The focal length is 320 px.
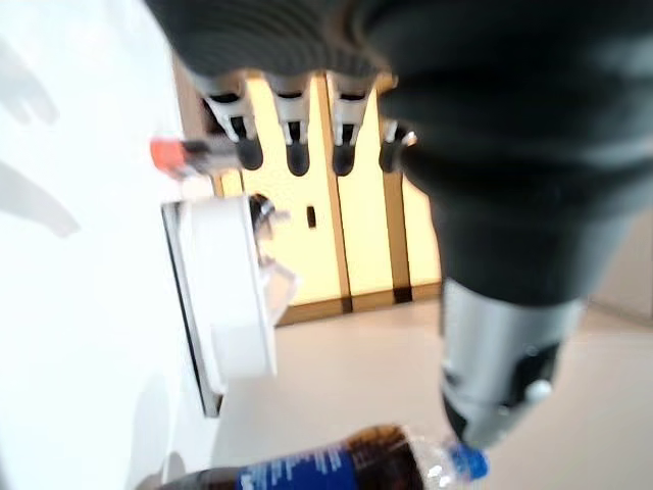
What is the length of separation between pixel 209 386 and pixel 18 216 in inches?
12.98

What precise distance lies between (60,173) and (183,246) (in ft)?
0.646

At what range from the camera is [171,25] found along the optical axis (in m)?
0.069

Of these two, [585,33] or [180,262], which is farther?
[180,262]

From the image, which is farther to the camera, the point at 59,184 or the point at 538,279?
the point at 59,184

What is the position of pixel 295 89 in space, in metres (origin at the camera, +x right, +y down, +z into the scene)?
(-0.017, -0.076, 0.140)

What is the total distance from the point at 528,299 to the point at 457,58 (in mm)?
51

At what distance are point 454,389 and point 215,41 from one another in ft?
0.375

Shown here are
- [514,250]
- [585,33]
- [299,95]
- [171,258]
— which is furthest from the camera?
[171,258]

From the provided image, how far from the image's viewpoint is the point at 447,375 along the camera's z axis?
103 mm

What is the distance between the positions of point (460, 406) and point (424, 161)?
0.261 ft

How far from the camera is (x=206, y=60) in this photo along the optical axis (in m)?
0.078

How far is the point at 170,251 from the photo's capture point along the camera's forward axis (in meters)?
0.370

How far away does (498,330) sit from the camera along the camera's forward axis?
79mm

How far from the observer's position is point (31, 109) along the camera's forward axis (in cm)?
16.3

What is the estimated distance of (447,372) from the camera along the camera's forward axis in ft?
0.336

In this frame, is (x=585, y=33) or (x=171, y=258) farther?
(x=171, y=258)

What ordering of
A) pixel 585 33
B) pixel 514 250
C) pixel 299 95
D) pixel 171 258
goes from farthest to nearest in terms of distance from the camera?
pixel 171 258 → pixel 299 95 → pixel 514 250 → pixel 585 33

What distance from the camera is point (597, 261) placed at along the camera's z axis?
0.208 feet

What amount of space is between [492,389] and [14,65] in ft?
0.815

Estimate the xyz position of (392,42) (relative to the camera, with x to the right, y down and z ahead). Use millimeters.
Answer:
(10, -38, 56)

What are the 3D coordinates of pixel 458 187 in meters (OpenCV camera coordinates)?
(0.024, -0.015, 0.063)

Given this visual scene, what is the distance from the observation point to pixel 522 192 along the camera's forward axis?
0.057 meters
